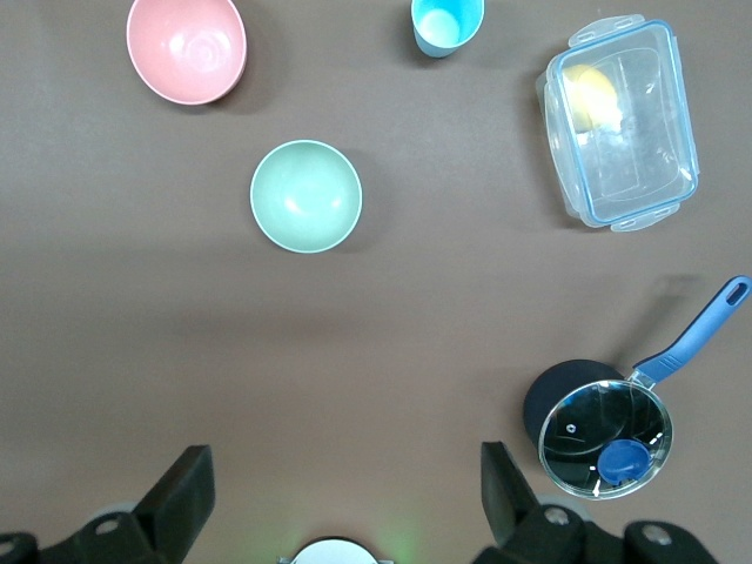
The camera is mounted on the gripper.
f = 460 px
the green bowl physical width:
0.14 m
